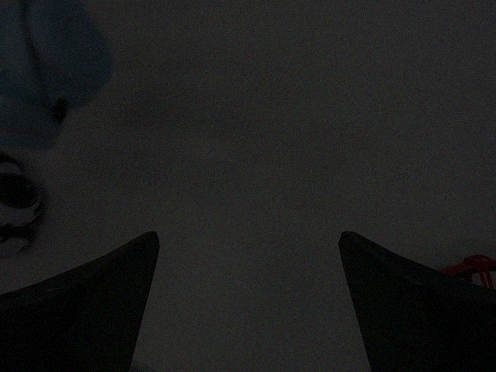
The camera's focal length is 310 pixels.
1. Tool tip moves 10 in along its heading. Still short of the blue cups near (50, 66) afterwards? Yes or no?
no
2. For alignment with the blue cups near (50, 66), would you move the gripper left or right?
left
